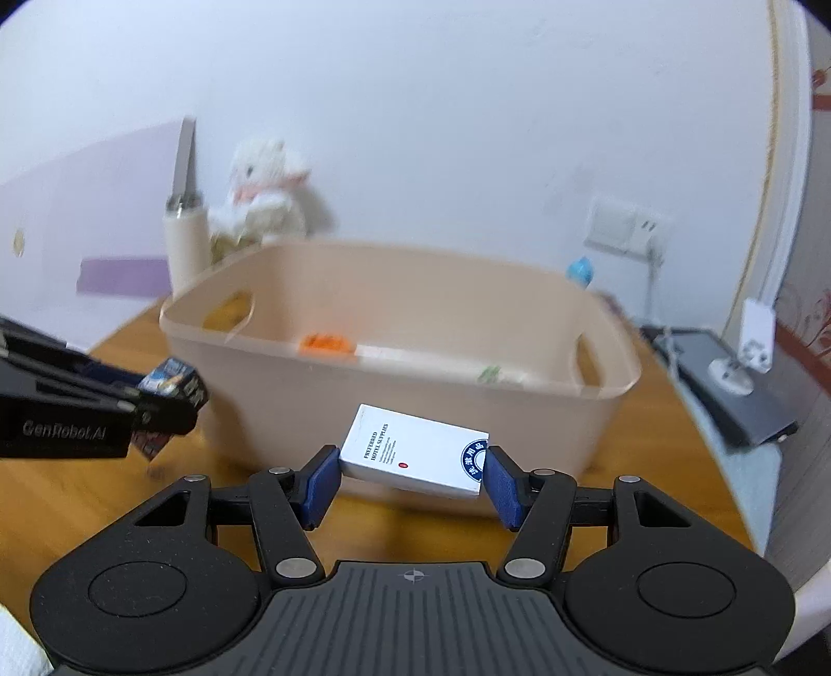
Lengthwise, the white box at (388, 446) comes in at around 5 centimeters.
Between the white box at (388, 446) and the beige plastic bin at (428, 317), the one that comes first in depth is the white box.
Measured point to point, the white box at (388, 446) and the beige plastic bin at (428, 317) are 26 centimeters apart.
